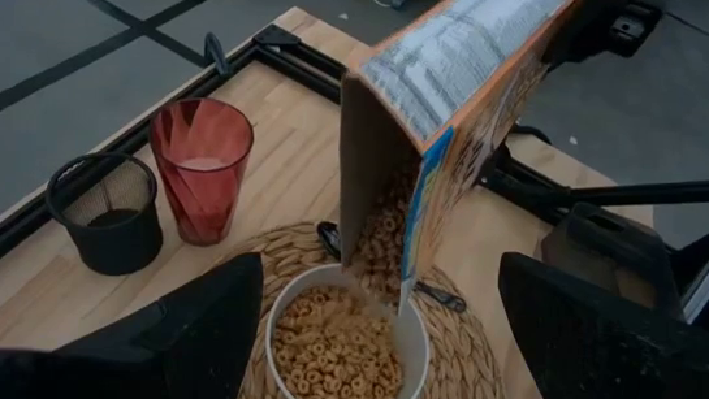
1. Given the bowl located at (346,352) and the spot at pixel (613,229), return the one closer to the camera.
bowl located at (346,352)
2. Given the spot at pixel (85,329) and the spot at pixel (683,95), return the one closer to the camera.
spot at pixel (85,329)
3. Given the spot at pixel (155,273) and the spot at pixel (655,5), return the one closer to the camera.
spot at pixel (655,5)
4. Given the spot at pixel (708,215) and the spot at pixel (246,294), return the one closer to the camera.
spot at pixel (246,294)
